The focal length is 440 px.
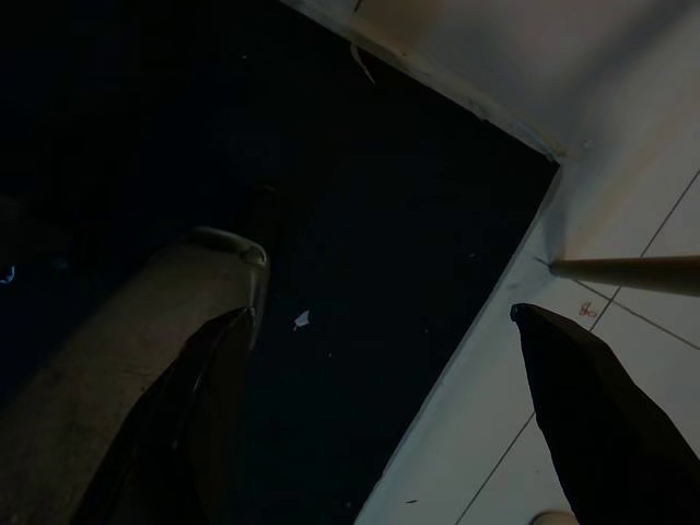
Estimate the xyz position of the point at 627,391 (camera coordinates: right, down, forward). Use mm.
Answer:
(47, 23, 75)

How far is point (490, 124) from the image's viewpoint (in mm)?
622

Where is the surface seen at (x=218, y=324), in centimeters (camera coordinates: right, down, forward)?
(-2.9, 1.5, 9.7)

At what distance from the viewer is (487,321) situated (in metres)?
0.686

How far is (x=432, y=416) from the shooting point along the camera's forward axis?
69.1 cm

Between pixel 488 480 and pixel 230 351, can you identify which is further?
pixel 488 480

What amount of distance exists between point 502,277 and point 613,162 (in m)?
0.220

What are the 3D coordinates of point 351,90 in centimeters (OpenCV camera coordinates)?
(0.2, -23.0, 60.9)

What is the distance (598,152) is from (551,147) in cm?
7.0

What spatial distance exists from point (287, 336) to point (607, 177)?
0.514 metres

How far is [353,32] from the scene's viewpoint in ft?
1.839

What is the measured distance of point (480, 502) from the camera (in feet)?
2.428

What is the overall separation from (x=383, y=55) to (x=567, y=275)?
0.402m

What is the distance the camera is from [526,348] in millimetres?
105

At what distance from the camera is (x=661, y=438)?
0.221 ft

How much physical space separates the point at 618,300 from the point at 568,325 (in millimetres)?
692

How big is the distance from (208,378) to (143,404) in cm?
1.1

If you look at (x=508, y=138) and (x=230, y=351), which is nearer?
(x=230, y=351)

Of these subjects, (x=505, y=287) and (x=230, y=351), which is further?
(x=505, y=287)

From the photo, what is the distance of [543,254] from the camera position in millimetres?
653

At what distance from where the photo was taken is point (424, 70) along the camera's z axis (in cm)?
56.6
